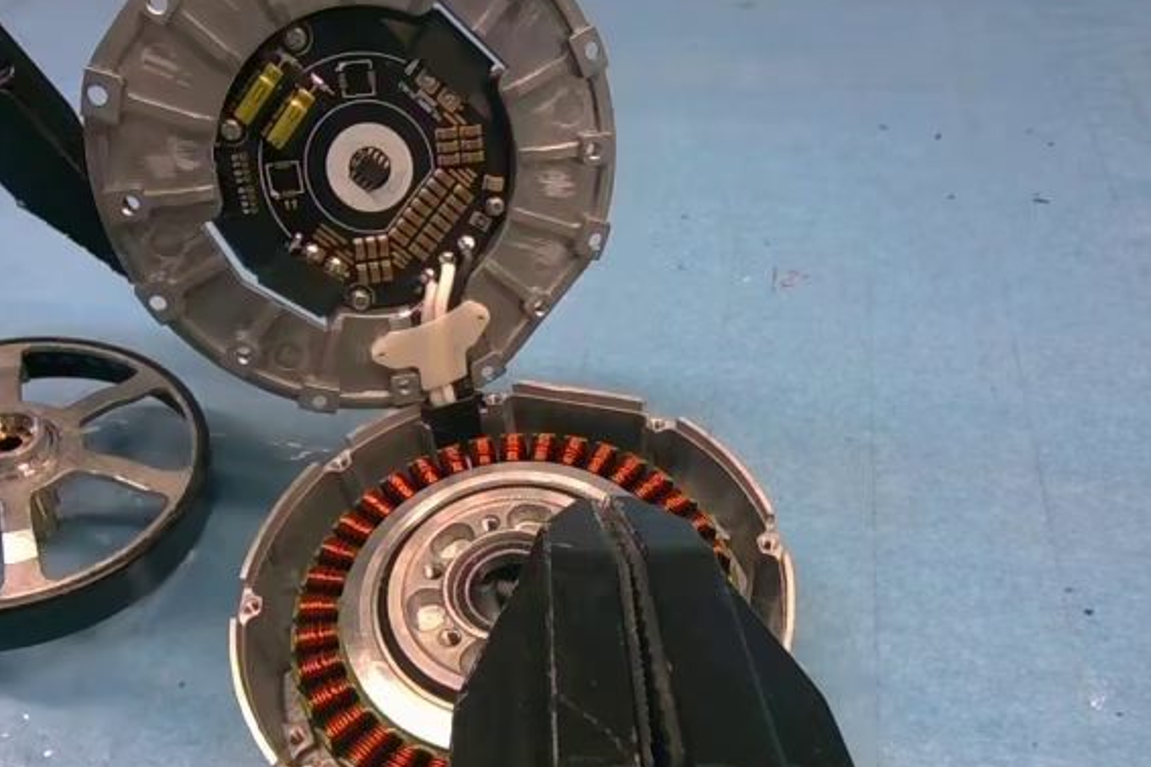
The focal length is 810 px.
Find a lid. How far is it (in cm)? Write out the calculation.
Pixel: (352, 200)
Edges: (92, 178), (611, 178)
Size in the image = 611 - 92 = 519 px
Actual size ≈ 9.4 cm
Distance from the camera = focal length × actual size / size in the image = 810 × 9.4 / 519 = 14.7 cm
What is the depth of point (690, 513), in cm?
15.7
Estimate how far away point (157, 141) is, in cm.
13.4
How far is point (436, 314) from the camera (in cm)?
16.0
